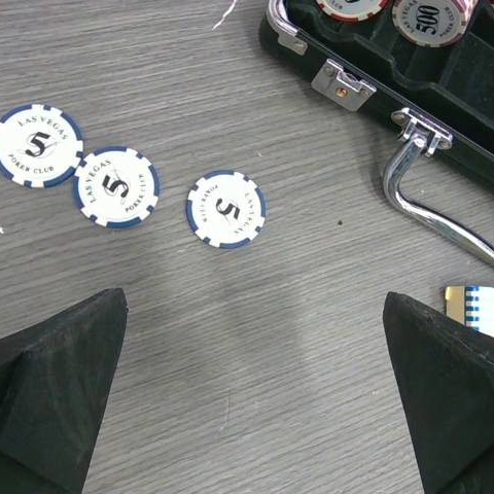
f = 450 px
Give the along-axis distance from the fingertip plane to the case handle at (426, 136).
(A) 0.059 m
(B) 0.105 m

B

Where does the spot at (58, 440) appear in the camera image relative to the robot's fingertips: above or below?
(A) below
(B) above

A

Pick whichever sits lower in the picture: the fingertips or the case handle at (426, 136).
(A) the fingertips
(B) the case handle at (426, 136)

A

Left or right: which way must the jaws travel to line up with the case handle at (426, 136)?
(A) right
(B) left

A

